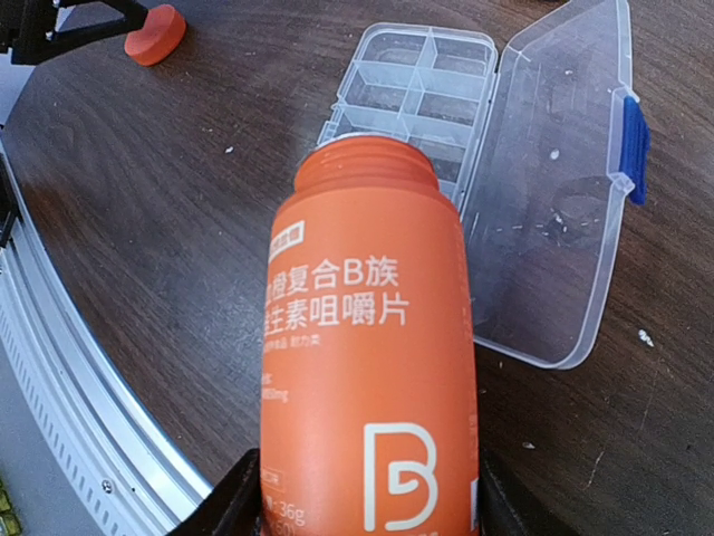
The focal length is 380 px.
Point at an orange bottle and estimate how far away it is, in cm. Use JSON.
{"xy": [370, 430], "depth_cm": 6.4}
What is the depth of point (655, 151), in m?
0.129
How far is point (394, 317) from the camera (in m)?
0.071
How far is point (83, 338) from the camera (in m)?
0.216
